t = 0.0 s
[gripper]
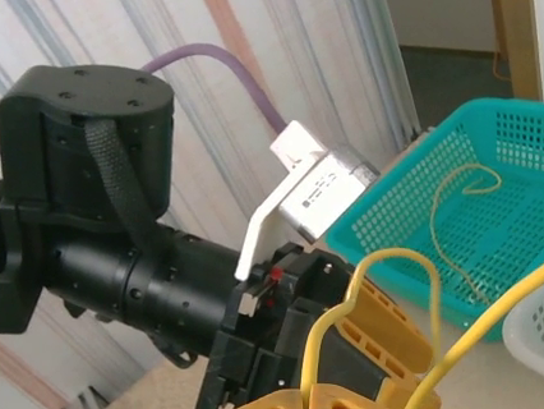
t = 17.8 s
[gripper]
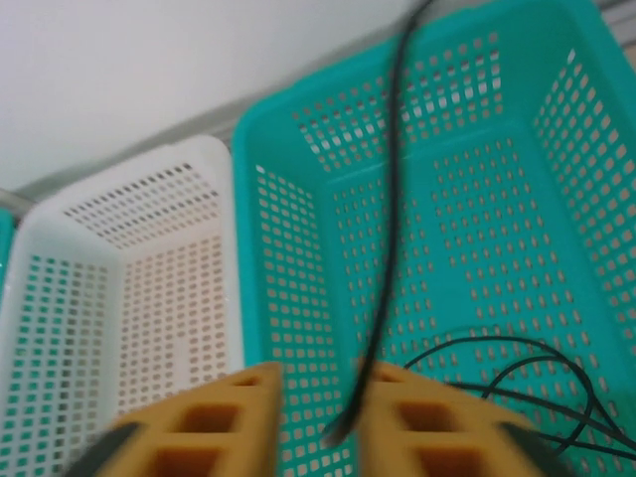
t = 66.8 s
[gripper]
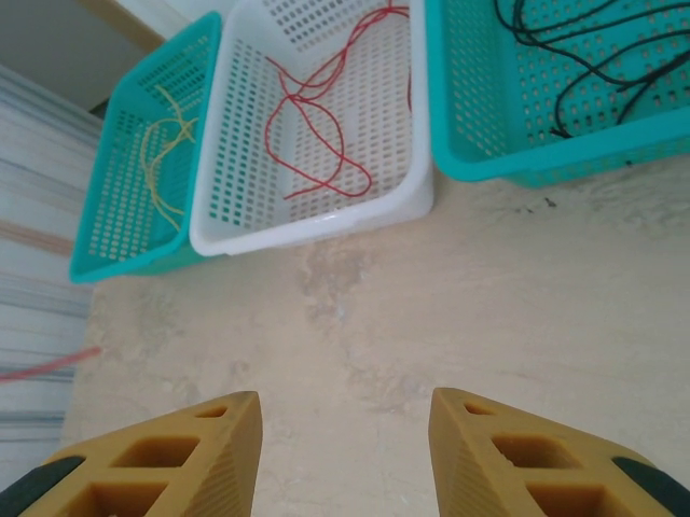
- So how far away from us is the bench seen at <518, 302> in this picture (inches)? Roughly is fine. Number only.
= 13
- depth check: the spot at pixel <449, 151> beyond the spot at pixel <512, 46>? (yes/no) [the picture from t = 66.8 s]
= no
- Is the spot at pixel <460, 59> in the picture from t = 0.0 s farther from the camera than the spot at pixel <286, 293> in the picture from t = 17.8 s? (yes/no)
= yes
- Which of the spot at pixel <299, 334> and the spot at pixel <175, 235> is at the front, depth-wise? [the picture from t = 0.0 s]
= spot at pixel <299, 334>
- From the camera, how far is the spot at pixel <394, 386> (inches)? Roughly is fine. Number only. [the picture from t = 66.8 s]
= 15
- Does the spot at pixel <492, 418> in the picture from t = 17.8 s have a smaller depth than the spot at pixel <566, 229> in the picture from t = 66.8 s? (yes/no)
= yes
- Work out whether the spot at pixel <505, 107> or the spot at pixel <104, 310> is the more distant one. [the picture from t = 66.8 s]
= spot at pixel <104, 310>
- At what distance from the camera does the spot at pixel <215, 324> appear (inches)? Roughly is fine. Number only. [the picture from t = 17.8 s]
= 15
